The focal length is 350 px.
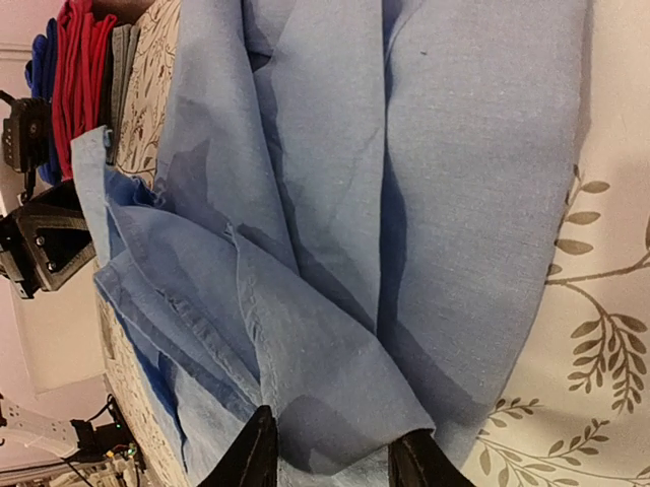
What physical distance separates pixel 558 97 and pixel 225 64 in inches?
4.98

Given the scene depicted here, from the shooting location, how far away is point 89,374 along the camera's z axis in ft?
1.615

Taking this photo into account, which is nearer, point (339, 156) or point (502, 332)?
point (502, 332)

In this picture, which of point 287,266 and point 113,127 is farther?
point 113,127

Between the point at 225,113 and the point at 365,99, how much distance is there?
0.205 ft

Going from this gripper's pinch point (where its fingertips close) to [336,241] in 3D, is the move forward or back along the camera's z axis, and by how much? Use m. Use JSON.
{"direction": "forward", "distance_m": 0.023}

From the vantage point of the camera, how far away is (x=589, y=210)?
0.072 m

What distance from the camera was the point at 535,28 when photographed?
7.0cm

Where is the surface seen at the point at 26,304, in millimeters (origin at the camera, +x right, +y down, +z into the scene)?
(-455, 96, 383)

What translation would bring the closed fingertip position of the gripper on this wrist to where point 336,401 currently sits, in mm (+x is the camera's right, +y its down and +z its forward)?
(1, -8, -4)

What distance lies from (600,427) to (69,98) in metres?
0.543

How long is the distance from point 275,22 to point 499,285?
0.455 ft

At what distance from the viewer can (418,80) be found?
91 mm

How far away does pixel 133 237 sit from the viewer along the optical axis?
5.09 inches

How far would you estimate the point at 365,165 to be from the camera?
0.344ft

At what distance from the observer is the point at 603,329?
6.9 cm

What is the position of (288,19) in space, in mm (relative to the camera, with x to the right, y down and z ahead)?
(-16, -95, 127)

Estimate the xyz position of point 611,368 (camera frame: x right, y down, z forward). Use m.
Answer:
(0.077, 0.034, 0.067)

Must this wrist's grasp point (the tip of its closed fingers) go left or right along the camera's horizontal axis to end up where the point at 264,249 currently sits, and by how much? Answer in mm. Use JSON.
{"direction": "left", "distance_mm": 24}

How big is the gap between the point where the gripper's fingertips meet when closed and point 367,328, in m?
0.032

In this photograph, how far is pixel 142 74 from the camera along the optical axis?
0.324 meters

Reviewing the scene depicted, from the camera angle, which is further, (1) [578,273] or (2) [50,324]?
(2) [50,324]

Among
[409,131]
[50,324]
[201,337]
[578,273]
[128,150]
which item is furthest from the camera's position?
[50,324]

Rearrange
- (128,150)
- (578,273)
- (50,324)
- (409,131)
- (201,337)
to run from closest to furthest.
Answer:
1. (578,273)
2. (409,131)
3. (201,337)
4. (128,150)
5. (50,324)

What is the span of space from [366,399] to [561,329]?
2.27 inches

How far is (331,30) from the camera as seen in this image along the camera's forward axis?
0.109 m
